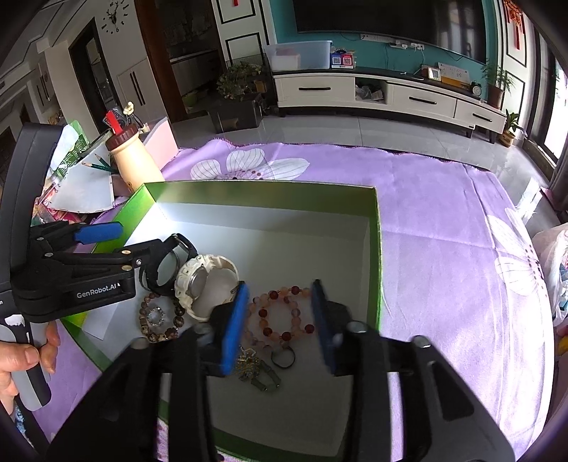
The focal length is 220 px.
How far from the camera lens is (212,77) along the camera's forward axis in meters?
2.766

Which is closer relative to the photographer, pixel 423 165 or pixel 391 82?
pixel 423 165

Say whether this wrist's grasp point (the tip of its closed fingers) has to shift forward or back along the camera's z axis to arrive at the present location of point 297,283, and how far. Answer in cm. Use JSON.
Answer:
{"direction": "forward", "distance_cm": 7.4}

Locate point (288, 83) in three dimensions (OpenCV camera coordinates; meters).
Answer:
(0.053, -1.098, 1.366)

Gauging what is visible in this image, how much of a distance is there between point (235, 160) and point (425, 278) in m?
0.350

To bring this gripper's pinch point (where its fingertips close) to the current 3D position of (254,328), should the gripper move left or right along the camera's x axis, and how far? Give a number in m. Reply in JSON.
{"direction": "left", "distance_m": 0.024}

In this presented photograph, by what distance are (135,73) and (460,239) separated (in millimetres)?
3048

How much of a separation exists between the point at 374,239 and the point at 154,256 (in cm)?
18.7

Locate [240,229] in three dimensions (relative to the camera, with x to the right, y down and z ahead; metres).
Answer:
(-0.049, -0.002, 0.258)

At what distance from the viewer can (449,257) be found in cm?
18.9

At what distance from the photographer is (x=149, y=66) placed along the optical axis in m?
1.570

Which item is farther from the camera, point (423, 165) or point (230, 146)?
point (230, 146)

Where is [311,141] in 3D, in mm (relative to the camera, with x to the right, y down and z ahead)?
(195, -571, 1304)

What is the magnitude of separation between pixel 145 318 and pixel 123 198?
0.303 metres

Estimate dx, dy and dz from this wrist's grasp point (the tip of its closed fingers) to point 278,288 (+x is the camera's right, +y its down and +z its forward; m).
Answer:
(-0.003, 0.018, 0.073)

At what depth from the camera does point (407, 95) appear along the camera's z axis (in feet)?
3.845

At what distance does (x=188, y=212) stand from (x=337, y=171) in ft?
0.722

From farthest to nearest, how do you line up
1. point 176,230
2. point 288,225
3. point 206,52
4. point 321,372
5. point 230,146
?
point 206,52 → point 230,146 → point 176,230 → point 288,225 → point 321,372

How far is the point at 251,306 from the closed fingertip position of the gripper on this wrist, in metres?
0.076

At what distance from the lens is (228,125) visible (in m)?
1.574

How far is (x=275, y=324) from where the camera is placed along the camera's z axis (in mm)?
178

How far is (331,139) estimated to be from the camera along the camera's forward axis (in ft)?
4.238

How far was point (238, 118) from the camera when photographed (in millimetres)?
1511

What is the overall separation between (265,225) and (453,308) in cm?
22.3

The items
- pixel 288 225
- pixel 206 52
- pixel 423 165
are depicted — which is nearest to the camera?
pixel 288 225

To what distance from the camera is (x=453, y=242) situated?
0.200 metres

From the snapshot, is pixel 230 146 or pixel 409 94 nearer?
pixel 230 146
